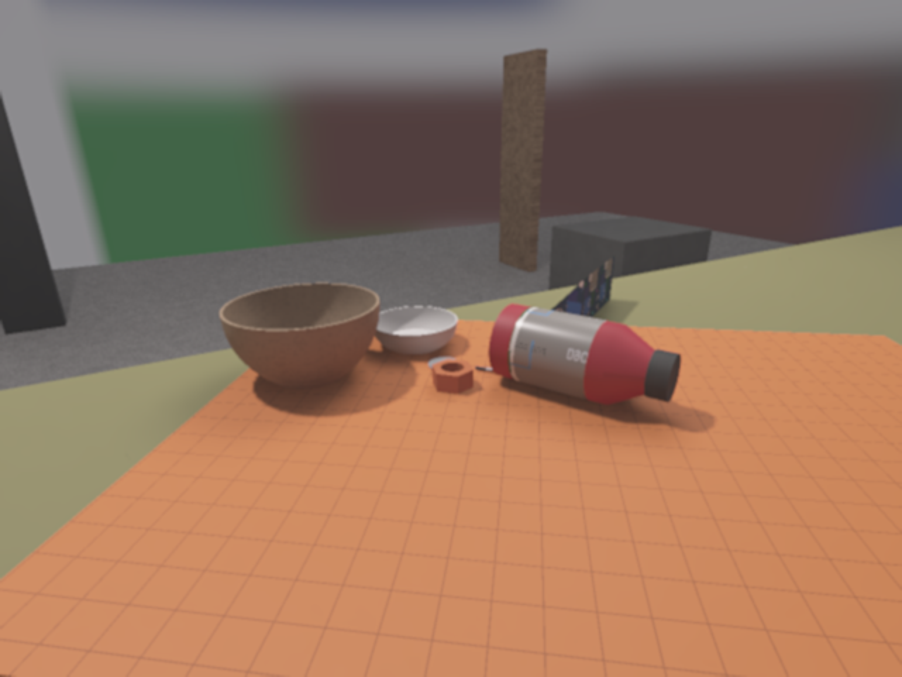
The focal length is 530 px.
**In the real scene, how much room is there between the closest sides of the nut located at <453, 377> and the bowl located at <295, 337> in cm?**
5 cm.

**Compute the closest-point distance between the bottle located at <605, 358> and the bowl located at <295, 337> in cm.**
8 cm.

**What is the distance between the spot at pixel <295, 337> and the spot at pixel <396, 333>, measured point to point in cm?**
14 cm.

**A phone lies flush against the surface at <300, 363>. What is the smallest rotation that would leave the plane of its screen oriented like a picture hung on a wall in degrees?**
22 deg.

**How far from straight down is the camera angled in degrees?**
69 deg.

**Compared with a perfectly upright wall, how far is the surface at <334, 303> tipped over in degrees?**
13 deg.

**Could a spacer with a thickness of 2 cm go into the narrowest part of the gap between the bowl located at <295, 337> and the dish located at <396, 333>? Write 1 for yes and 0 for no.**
0

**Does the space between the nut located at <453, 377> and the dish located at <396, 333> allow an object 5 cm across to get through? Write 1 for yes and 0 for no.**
0

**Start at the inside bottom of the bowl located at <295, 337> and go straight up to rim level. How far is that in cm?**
5 cm.

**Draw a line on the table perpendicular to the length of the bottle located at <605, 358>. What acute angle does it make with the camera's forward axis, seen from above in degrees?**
35 deg.

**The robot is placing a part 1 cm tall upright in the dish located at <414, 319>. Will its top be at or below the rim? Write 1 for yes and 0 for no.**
1

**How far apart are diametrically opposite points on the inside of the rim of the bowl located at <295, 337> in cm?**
10 cm.

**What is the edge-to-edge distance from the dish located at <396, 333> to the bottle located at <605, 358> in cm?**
6 cm.

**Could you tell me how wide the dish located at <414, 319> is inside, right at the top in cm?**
7 cm.

